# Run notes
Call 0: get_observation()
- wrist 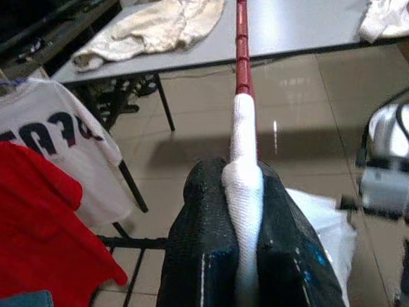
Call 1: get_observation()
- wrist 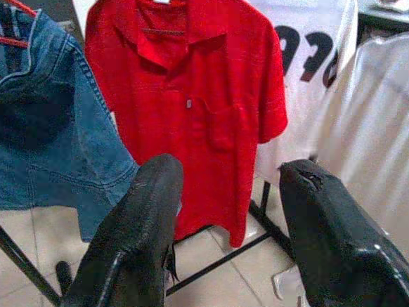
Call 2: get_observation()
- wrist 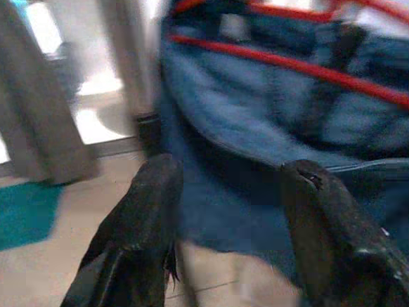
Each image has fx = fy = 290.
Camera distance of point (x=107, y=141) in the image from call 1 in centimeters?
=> Around 37.4 centimeters
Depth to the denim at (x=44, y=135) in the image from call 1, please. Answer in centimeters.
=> Around 42.4 centimeters
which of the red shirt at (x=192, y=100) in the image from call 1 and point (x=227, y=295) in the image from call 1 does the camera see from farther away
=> Point (x=227, y=295) in the image from call 1
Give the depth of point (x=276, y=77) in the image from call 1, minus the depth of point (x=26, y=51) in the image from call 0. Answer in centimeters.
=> -90.6 centimeters
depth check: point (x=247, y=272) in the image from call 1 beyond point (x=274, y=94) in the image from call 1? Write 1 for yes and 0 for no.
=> 1
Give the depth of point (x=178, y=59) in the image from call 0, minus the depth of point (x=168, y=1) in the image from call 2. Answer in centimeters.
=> 47.2 centimeters
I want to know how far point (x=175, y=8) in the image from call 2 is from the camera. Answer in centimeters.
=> Around 28.9 centimeters
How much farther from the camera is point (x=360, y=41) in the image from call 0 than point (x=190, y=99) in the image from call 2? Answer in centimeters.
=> 37.4 centimeters
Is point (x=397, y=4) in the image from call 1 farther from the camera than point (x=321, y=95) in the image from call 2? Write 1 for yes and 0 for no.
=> 1
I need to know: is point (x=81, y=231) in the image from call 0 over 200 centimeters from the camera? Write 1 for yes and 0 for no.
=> 0
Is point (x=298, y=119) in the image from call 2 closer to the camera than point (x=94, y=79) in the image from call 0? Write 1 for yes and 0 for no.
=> 1
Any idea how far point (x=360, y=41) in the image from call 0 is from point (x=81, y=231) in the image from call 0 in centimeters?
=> Around 82.9 centimeters
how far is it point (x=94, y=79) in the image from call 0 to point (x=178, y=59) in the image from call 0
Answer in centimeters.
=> Around 24.3 centimeters
